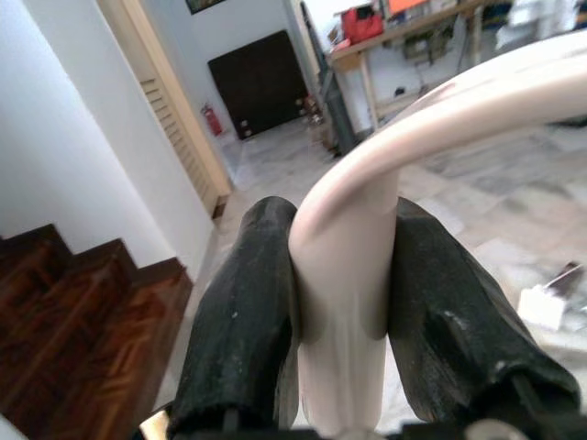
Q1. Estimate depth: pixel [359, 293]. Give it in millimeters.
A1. Estimated at 72 millimeters.

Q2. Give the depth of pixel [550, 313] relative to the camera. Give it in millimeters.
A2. Looks like 942 millimeters.

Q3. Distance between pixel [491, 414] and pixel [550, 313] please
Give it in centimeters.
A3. That's roughly 109.9 centimeters.

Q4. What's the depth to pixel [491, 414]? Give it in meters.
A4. About 0.065 meters.

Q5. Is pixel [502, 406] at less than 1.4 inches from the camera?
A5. nope

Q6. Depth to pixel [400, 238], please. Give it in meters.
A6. Around 0.072 meters.

